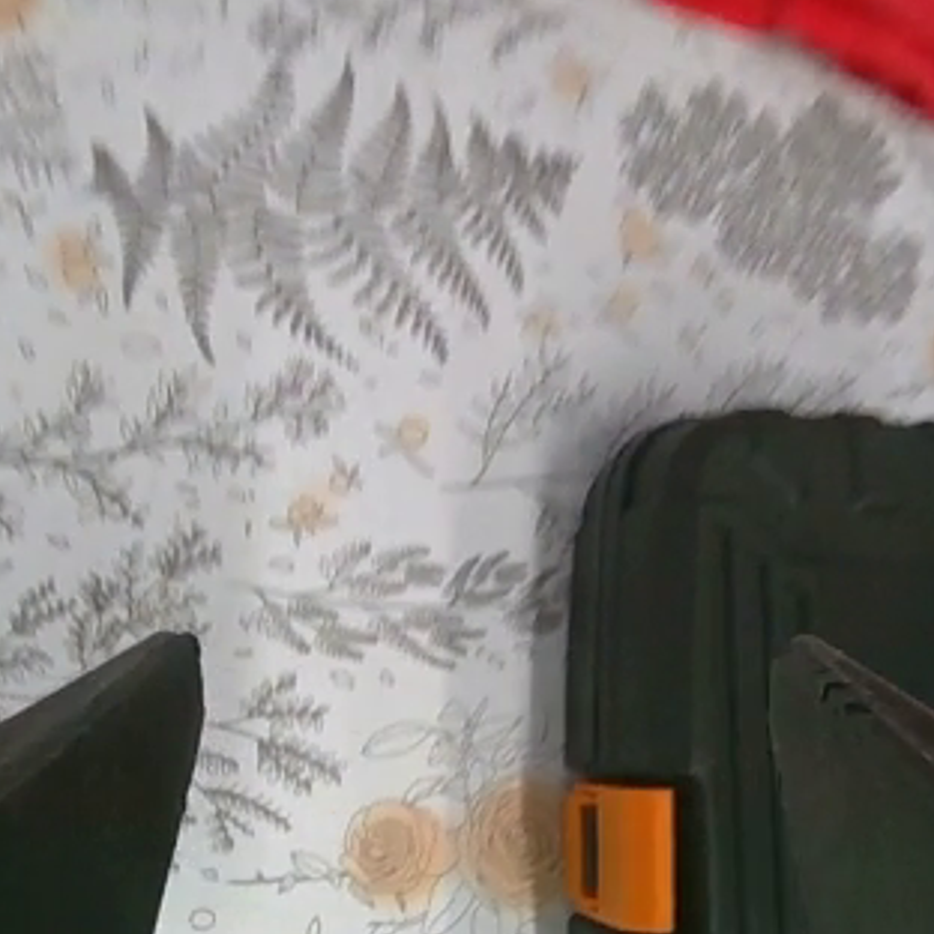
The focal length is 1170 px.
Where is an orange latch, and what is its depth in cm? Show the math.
Pixel: (618, 830)
Edges: (621, 788), (621, 929)
Span in the image = 929 - 788 = 141 px
Real span ≈ 3.6 cm
Distance from the camera = focal length * real span / span in the image = 1170 * 3.6 / 141 = 29.9 cm
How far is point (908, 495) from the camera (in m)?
0.341
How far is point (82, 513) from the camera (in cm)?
31.6
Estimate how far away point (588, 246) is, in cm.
39.0
